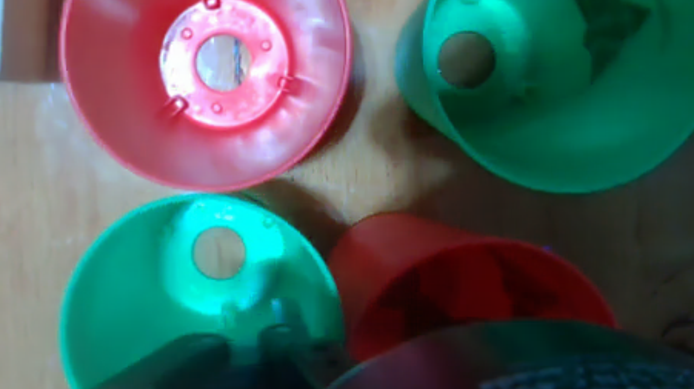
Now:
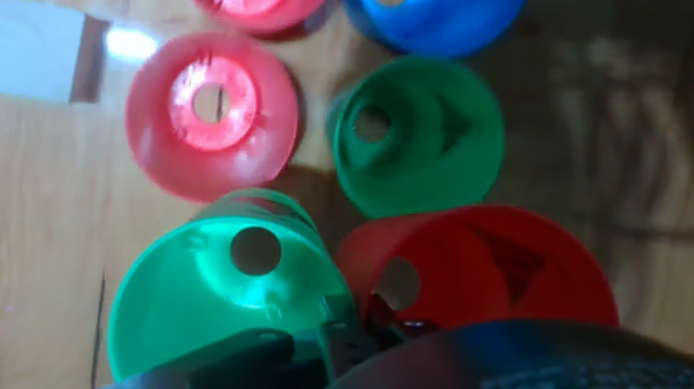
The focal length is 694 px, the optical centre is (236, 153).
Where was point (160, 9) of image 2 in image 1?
out of view
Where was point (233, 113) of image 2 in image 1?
[255, 74]
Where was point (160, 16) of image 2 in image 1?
out of view
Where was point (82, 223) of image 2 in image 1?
[62, 253]
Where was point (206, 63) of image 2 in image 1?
[208, 5]
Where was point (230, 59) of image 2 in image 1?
out of view
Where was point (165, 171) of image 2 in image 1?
[153, 157]
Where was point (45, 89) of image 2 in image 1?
out of view
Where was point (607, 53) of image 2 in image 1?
out of view
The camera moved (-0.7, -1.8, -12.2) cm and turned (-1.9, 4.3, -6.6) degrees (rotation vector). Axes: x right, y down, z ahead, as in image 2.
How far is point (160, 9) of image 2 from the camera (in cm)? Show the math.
Same point in image 1: out of view, so can't triangulate
Depth by eye ≈ 39.0 cm
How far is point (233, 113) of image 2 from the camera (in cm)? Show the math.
Same point in image 1: (255, 74)
Lens distortion: small
With the camera's turn undone = (255, 74) rotated by (1.9, -4.3, 6.6) degrees = (213, 50)
Parallax in y = 50 - 113 = -63 px
Pixels from centre = 50 - 153 = -103 px
Depth = (focal length · move down - pixels from centre · move ahead) / parallax = (694 · (-1.8) - (-103) · (-12.2)) / (-63) = (-1249.2 - 1256.6) / (-63) = -2505.8 / (-63) = 39.8 cm
